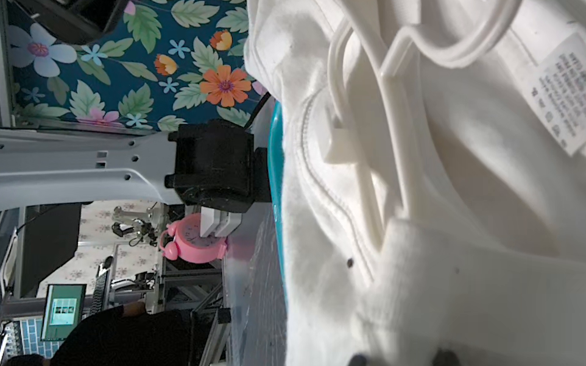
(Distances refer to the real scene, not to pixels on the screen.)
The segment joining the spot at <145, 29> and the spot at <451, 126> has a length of 0.679 m.
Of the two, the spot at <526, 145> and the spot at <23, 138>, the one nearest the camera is the spot at <526, 145>.
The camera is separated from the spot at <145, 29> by 0.716 m.
